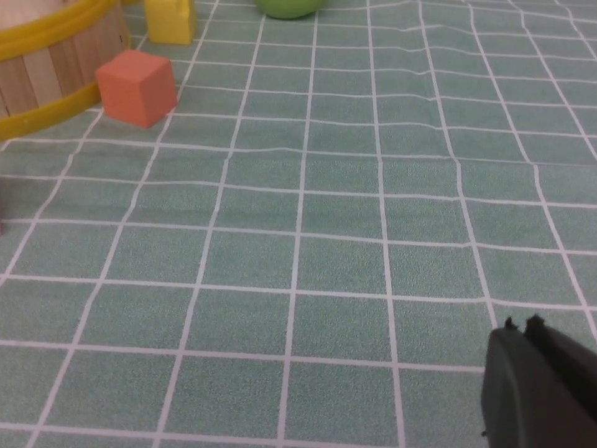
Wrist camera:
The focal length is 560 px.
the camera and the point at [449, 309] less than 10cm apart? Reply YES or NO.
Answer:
NO.
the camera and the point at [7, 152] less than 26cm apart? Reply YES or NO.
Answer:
NO.
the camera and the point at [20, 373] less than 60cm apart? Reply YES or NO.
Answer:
YES.
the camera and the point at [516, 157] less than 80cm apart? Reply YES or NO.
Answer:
YES.
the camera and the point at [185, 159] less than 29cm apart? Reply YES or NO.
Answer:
NO.
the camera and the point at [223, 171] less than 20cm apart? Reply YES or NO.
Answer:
NO.
